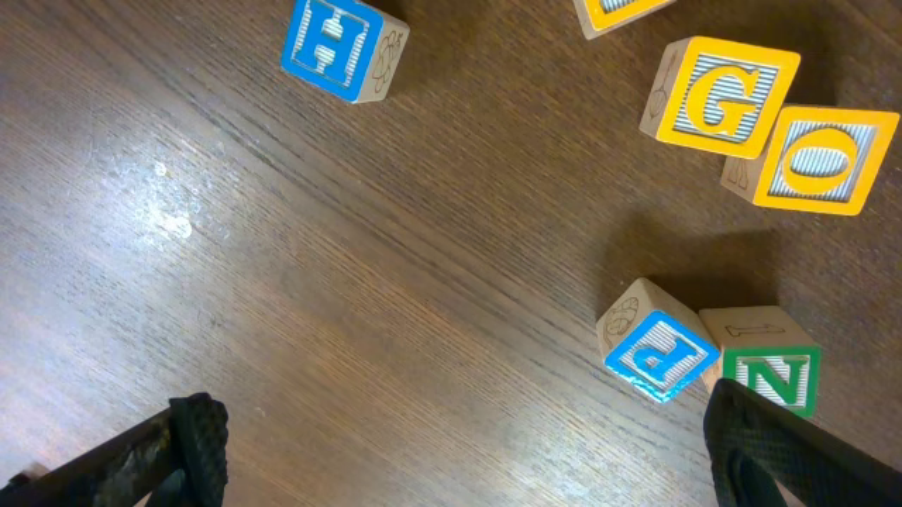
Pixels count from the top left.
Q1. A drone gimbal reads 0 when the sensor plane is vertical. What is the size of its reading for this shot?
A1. Roughly 67°

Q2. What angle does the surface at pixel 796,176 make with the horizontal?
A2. Roughly 1°

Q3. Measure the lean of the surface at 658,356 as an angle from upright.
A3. Roughly 87°

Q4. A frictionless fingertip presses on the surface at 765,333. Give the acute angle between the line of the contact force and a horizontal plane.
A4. Roughly 6°

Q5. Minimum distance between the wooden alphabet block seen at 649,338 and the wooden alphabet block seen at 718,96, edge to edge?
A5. Roughly 5.5 centimeters

